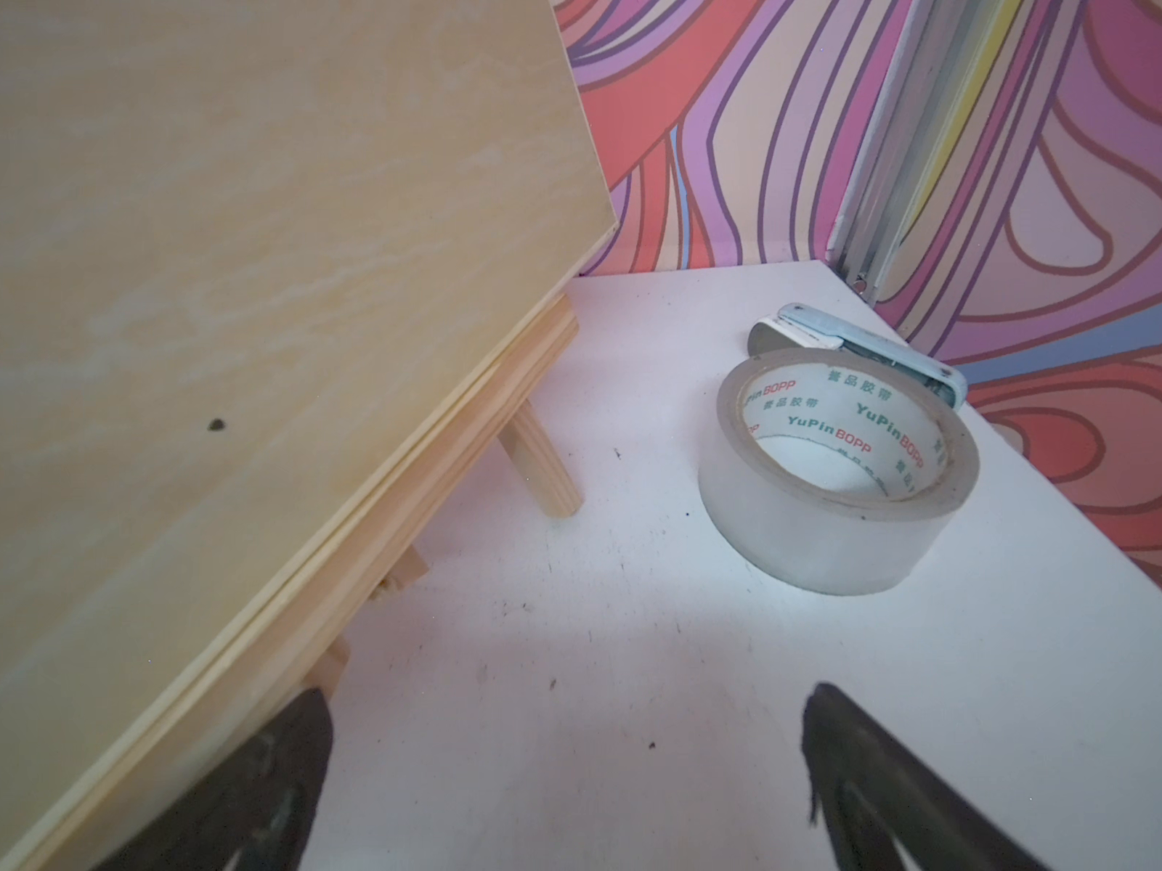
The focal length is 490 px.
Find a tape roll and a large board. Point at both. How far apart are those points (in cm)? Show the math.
Tape roll: at (839, 458), depth ≈ 24.7 cm
Large board: at (249, 213), depth ≈ 10.1 cm
Offset in the image plane ≈ 21.0 cm
Depth offset = 24.7 − 10.1 = 14.6 cm
Total distance = √(offset in the image plane² + depth offset²) = √(21.0² + 14.6²) = 25.6 cm
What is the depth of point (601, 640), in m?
0.187
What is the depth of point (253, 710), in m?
0.097
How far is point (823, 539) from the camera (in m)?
0.181
